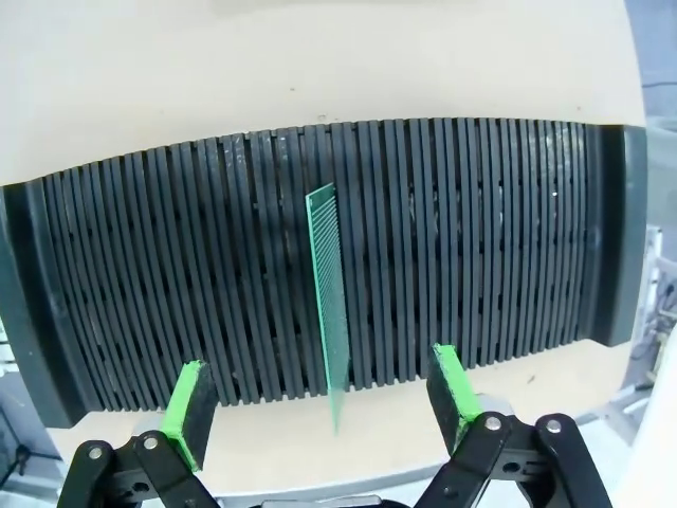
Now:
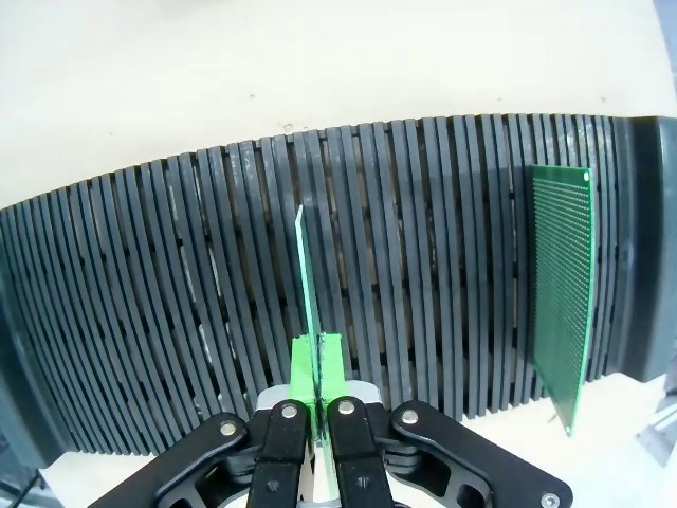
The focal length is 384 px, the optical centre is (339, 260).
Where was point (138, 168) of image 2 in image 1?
[193, 144]
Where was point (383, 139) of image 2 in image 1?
[402, 133]
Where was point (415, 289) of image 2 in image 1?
[421, 257]
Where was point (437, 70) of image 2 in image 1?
[445, 79]
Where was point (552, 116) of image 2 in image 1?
[535, 121]
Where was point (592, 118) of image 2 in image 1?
[568, 123]
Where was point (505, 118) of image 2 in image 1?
[498, 121]
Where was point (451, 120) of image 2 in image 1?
[455, 120]
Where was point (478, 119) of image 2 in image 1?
[477, 121]
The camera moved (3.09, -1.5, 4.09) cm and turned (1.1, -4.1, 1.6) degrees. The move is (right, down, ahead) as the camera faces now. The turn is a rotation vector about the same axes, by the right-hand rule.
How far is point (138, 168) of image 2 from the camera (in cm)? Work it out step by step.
Match in image 1: (193, 144)
Lens distortion: too large to triangulate
Estimated depth: about 18.0 cm
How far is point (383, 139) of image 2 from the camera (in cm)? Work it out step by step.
Match in image 1: (402, 133)
Lens distortion: small
With the camera's turn undone = (402, 133) rotated by (-1.1, 4.1, -1.6) degrees = (427, 137)
Shift in x = 427 - 383 = 44 px
Pixels from centre = 427 - 339 = 88 px
Depth = (focal length * move right - pixels from centre * move ahead) / shift = (384 * 3.09 - 88 * 4.09) / 44 = (1186.56 - 359.92) / 44 = 826.64 / 44 = 18.8 cm
